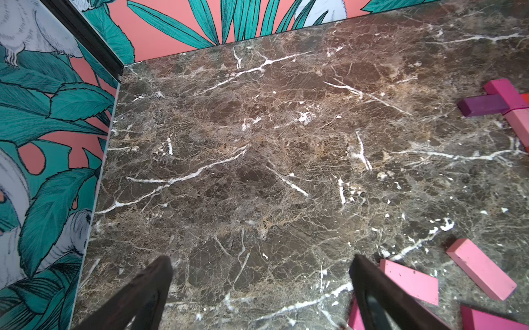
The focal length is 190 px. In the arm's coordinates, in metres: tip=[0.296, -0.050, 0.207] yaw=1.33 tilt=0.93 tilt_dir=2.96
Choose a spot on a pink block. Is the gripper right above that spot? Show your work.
Pink block: pixel (478, 320)
Where the gripper would land: (272, 260)
Gap right in the picture: about 0.234 m
Gap up in the picture: about -0.059 m
Picture right, in the arm's axes = (cos(yaw), sin(yaw)) = (cos(1.33), sin(1.33)) = (0.238, 0.971)
Picture up, in the arm's axes = (-sin(yaw), cos(yaw)) = (-0.971, 0.238)
Move = gap right * picture right + gap up * picture up = 0.234 * (0.238, 0.971) + (-0.059) * (-0.971, 0.238) = (0.113, 0.213) m
New position = tip + move = (0.296, -0.050) + (0.113, 0.213) = (0.409, 0.163) m
Distance to move = sqrt(0.113^2 + 0.213^2) = 0.241 m
Lined up (within 0.02 m)? 0.241 >= 0.02, so no
